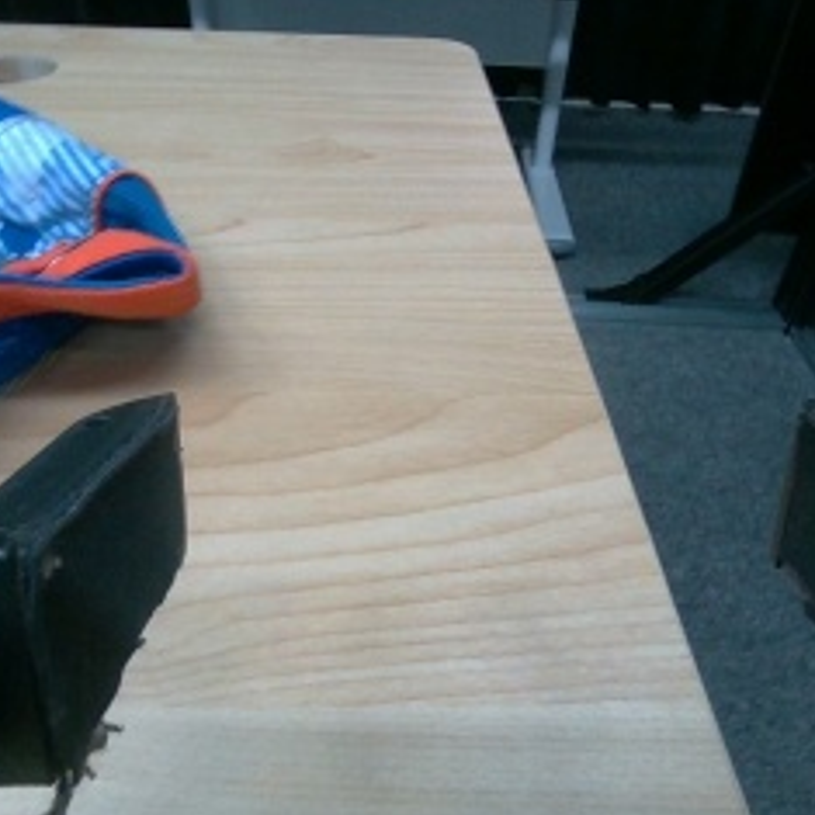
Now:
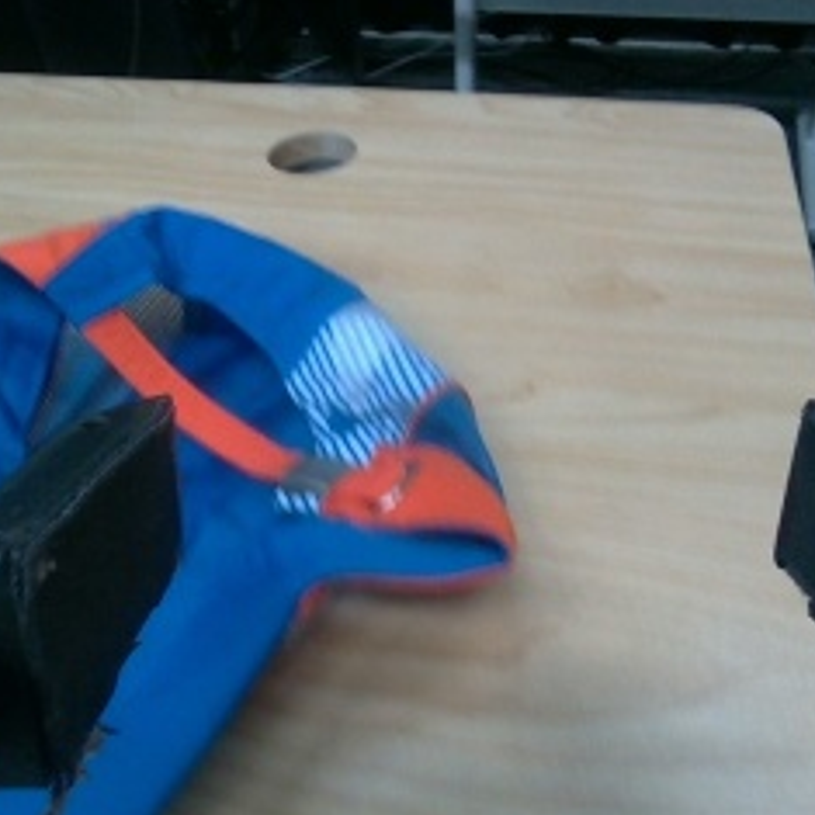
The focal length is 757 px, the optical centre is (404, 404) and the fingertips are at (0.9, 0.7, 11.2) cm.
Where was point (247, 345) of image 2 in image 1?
out of view
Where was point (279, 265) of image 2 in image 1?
out of view
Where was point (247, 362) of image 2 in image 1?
out of view
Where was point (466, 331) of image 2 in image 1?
[172, 186]
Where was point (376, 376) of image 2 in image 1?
[48, 170]
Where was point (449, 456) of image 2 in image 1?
[129, 233]
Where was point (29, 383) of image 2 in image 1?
out of view
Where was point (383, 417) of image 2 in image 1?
[62, 221]
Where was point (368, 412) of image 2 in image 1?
[44, 217]
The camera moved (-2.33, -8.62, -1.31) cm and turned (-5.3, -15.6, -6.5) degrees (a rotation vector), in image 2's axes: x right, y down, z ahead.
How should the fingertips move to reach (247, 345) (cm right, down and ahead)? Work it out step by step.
In image 1: out of view, so can't triangulate
Estimated depth ≈ 28.5 cm
Right of the camera = (x − centre x) × depth / focal length = (247 − 404) × 28.5 / 757 = -5.9 cm
Down from the camera = (y − centre y) × depth / focal length = (345 − 404) × 28.5 / 757 = -2.2 cm
From the fingertips = (right, down, depth) − fingertips = (-5.9, -2.2, 28.5) − (0.9, 0.7, 11.2) = (-6.8, -2.9, 17.3) cm
Between the fingers? no
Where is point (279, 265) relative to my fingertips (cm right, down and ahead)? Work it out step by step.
In image 1: out of view, so can't triangulate
Estimated depth ≈ 26.7 cm
Right of the camera = (x − centre x) × depth / focal length = (279 − 404) × 26.7 / 757 = -4.4 cm
Down from the camera = (y − centre y) × depth / focal length = (265 − 404) × 26.7 / 757 = -4.9 cm
From the fingertips = (right, down, depth) − fingertips = (-4.4, -4.9, 26.7) − (0.9, 0.7, 11.2) = (-5.3, -5.6, 15.5) cm
Between the fingers? no
